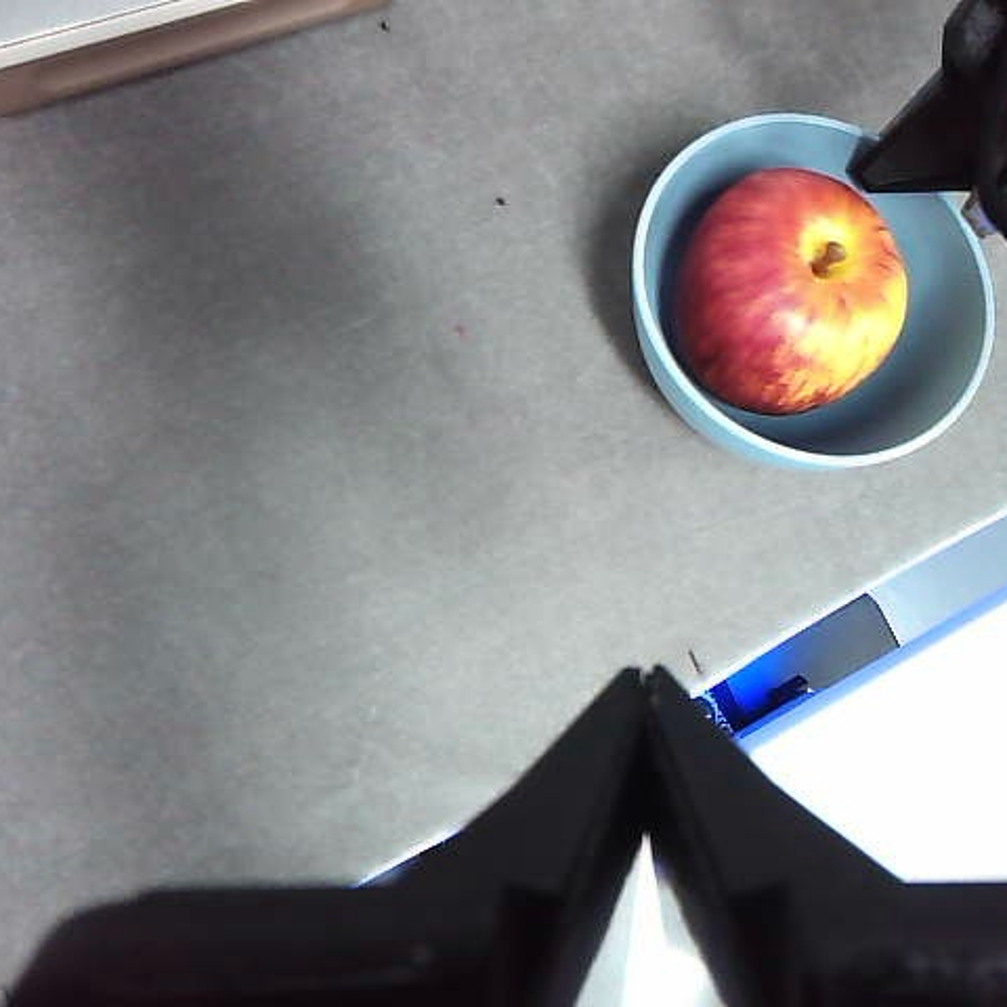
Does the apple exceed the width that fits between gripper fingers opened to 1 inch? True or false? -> True.
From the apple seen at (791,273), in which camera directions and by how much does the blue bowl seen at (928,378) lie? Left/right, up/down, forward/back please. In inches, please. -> Right by 1.9 inches, down by 1.1 inches, forward by 1.1 inches.
